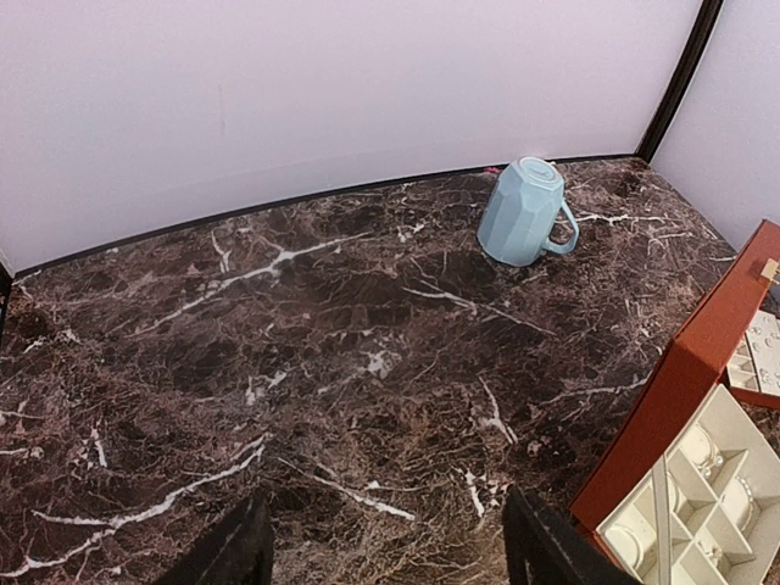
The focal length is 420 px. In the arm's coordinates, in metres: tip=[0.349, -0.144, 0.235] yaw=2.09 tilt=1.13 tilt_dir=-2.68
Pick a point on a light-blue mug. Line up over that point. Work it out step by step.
Light-blue mug: pixel (527, 201)
Spot straight below the gripper: (352, 568)
Offset right in the picture ≈ 0.165 m
Offset up in the picture ≈ 0.321 m
Picture right, in the arm's axes = (cos(yaw), sin(yaw)) = (cos(2.09), sin(2.09)) = (-0.496, 0.868)
Picture up, in the arm's axes = (-sin(yaw), cos(yaw)) = (-0.868, -0.496)
Move = offset right · picture right + offset up · picture up = 0.165 · (-0.496, 0.868) + 0.321 · (-0.868, -0.496) = (-0.360, -0.016) m
New position = tip + move = (0.349, -0.144) + (-0.360, -0.016) = (-0.011, -0.160) m
Distance to move = √((-0.360)² + (-0.016)²) = 0.360 m
Lined up already (within 0.02 m)? 0.360 ≥ 0.02, so no
